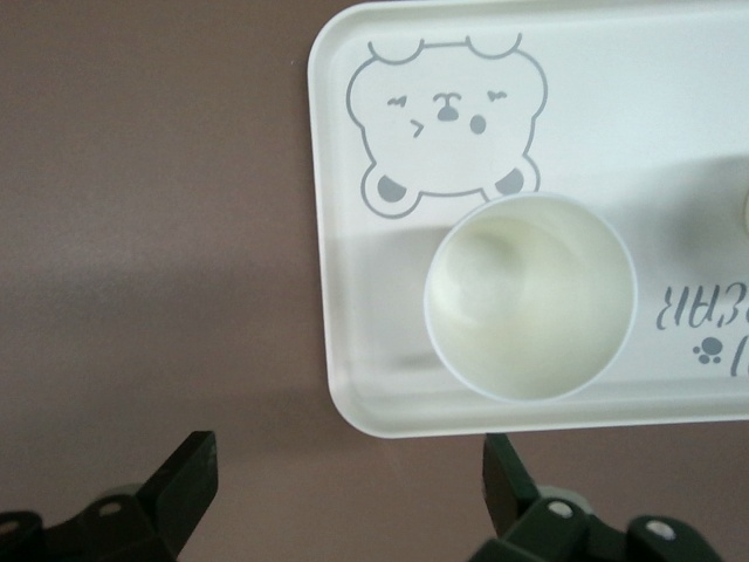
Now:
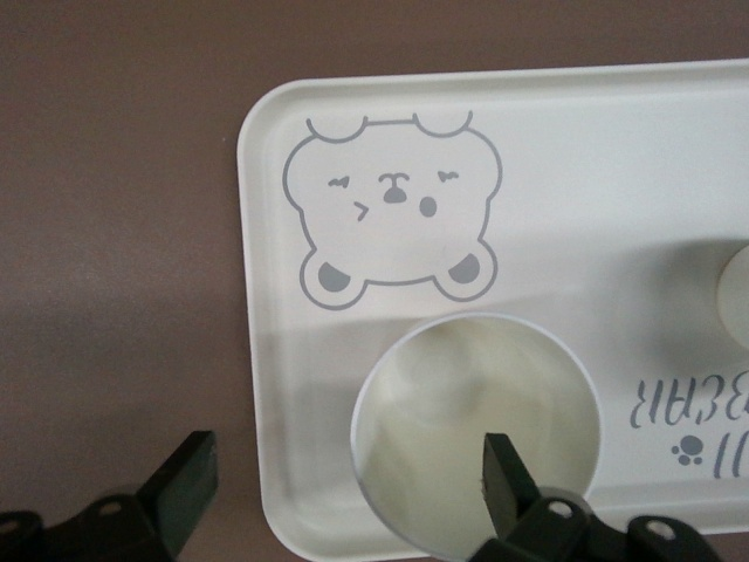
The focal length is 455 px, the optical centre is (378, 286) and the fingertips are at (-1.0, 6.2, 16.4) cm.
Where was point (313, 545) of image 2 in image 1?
[374, 423]
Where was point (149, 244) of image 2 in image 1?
[226, 159]
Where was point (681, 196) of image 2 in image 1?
[713, 114]
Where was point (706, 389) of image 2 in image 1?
[729, 295]
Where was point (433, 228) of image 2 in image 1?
[482, 145]
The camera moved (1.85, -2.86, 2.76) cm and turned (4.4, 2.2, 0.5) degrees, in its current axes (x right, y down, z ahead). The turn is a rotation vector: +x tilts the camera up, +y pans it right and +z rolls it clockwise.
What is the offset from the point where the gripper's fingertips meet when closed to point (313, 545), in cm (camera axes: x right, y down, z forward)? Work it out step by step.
In image 1: (374, 423)
Lens distortion: small
Corrected for the turn = (374, 423) rotated by (-4.4, -2.2, -0.5) degrees = (358, 462)
Disparity in y = 462 − 545 = -83 px
Pixels from centre = 462 − 286 = 176 px
Depth = (focal length × move down − pixels from centre × move ahead) / disparity = (455 × (-2.86) − 176 × 2.76) / (-83) = (-1301.3 − 485.76) / (-83) = -1787.06 / (-83) = 21.5 cm
Right of the camera = (x − centre x) × depth / focal length = (313 − 378) × 21.5 / 455 = -3.1 cm
Down from the camera = (y − centre y) × depth / focal length = (545 − 286) × 21.5 / 455 = 12.2 cm
From the fingertips = (right, down, depth) − fingertips = (-3.1, 12.2, 21.5) − (-1.0, 6.2, 16.4) = (-2.1, 6.0, 5.1) cm
Is that point where the fingertips would close? no
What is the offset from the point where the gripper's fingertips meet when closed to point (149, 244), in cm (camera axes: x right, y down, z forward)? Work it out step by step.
In image 1: (226, 159)
Lens distortion: small
Corrected for the turn = (226, 159) rotated by (-4.4, -2.2, -0.5) degrees = (208, 196)
Disparity in x = 208 − 149 = 59 px
Pixels from centre = 208 − 378 = -170 px
Depth = (focal length × move right − pixels from centre × move ahead) / disparity = (455 × 1.85 − (-170) × 2.76) / 59 = (841.75 − (-469.2)) / 59 = 1310.95 / 59 = 22.2 cm
Right of the camera = (x − centre x) × depth / focal length = (149 − 378) × 22.2 / 455 = -11.2 cm
Down from the camera = (y − centre y) × depth / focal length = (244 − 286) × 22.2 / 455 = -2.0 cm
From the fingertips = (right, down, depth) − fingertips = (-11.2, -2.0, 22.2) − (-1.0, 6.2, 16.4) = (-10.2, -8.2, 5.8) cm
Is that point where the fingertips would close? no
